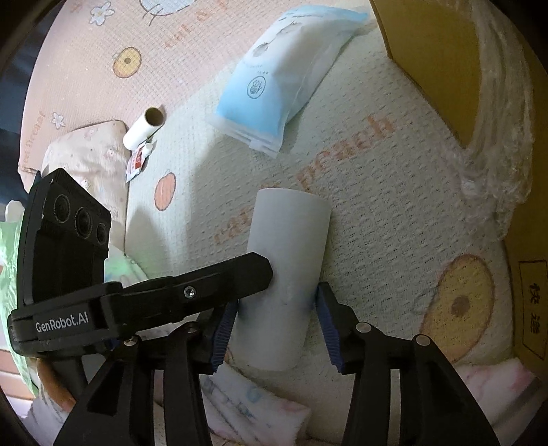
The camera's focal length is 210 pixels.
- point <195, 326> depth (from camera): 7.7 cm
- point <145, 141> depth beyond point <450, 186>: 22.0 cm
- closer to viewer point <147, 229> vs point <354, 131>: Point <354, 131>
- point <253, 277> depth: 9.4 cm
